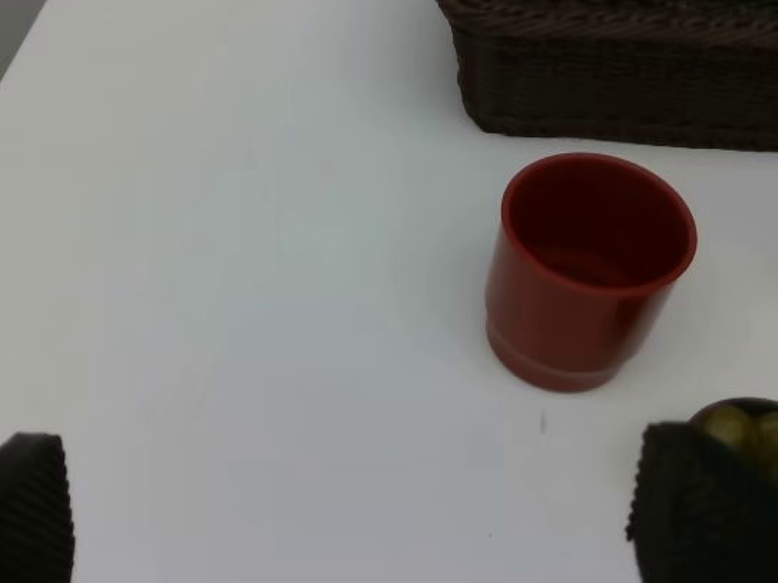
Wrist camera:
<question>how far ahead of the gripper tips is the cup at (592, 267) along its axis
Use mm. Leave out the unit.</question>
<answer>292</answer>
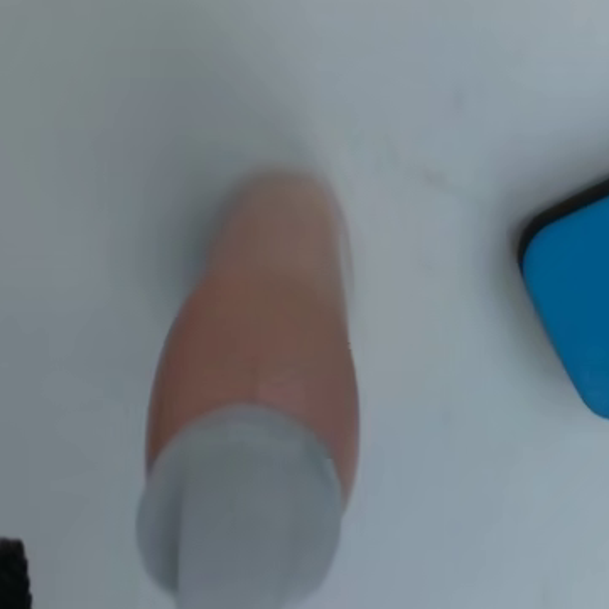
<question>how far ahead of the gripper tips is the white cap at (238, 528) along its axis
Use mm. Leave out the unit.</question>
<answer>11</answer>
